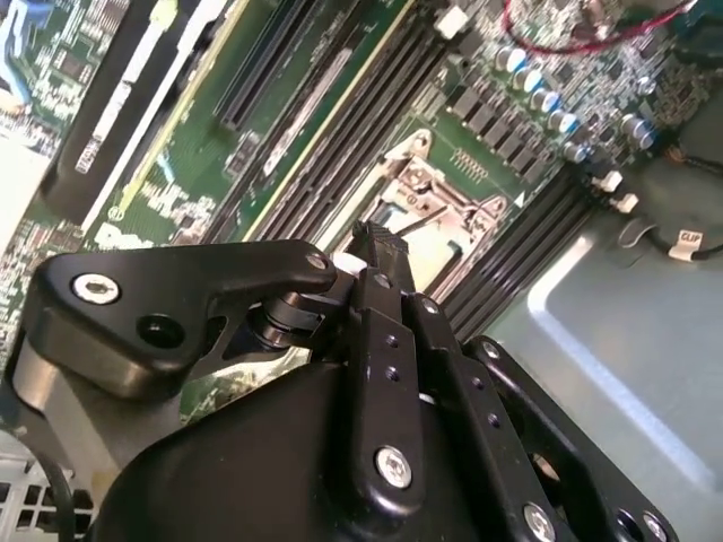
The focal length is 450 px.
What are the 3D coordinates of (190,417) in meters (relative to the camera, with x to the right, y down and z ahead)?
(-0.088, 0.076, 0.228)

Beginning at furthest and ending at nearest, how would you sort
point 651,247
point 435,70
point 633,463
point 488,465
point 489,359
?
point 651,247 → point 633,463 → point 435,70 → point 489,359 → point 488,465

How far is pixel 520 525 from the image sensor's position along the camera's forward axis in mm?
62

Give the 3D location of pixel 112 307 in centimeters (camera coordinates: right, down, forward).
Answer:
(-3.7, 0.6, 6.7)

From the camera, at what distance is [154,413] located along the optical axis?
0.067 meters

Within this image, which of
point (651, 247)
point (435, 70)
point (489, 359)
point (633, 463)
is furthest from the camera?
point (651, 247)

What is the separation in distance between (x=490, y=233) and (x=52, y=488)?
0.249m

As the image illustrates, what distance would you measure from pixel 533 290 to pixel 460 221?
0.081 metres

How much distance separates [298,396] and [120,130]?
61mm

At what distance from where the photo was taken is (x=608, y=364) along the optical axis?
213mm

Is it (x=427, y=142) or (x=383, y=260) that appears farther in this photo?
(x=427, y=142)

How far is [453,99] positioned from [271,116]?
7.1 cm

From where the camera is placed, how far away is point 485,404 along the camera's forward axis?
86 millimetres

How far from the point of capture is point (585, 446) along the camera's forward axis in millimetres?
94

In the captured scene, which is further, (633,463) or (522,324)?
(522,324)

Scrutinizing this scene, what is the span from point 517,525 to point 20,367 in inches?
3.05

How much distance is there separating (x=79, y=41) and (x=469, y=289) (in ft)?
0.636

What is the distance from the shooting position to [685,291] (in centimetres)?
20.2

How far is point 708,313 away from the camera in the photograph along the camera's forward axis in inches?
7.54

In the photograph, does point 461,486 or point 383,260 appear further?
point 383,260

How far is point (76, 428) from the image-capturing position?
6.3cm

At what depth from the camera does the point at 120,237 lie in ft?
0.549

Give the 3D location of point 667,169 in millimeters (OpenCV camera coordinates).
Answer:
(154, -51, 223)
